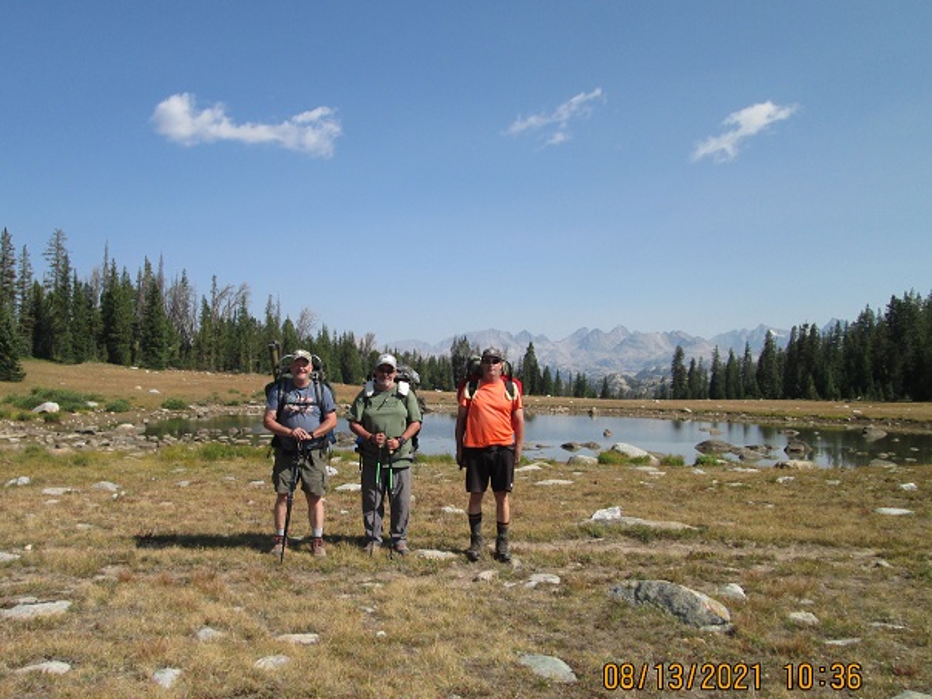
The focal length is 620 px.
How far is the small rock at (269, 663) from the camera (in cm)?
451.6
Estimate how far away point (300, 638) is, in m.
5.04
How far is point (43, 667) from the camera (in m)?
4.35
